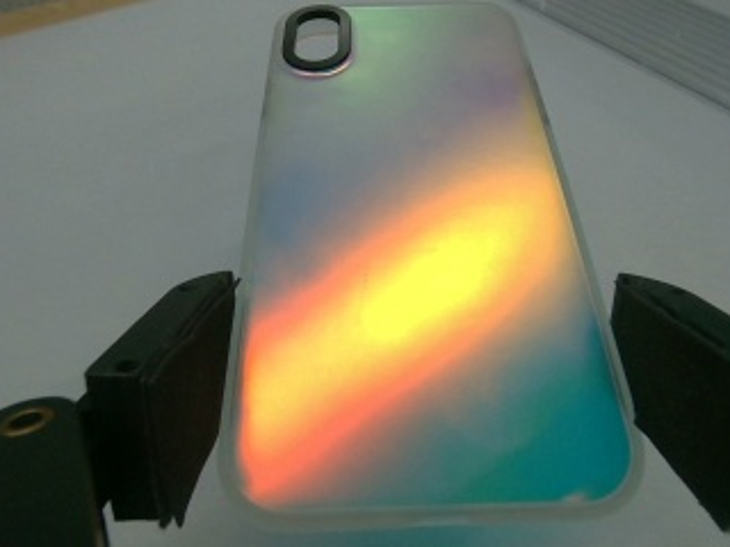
Input: So how far away from us is the iridescent phone case seen at [423, 283] in this picture in mm?
Output: Approximately 93 millimeters.
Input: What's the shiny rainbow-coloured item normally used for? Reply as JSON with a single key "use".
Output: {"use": "protecting a phone from scratches and drops"}
Input: How far does the camera sit from the point at [368, 511] in mm?
Output: Approximately 77 millimeters.
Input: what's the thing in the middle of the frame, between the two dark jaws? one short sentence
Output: It's a phone case with an iridescent back.
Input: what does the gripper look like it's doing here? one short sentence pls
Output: It seems to be picking up or placing a phone case on a white surface.
Input: Estimate the true distance between the point at [179, 436] and the iridescent phone case seen at [423, 283]. I need it in mm.
Output: Approximately 48 millimeters.
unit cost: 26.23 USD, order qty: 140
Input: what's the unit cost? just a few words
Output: 26.23 USD
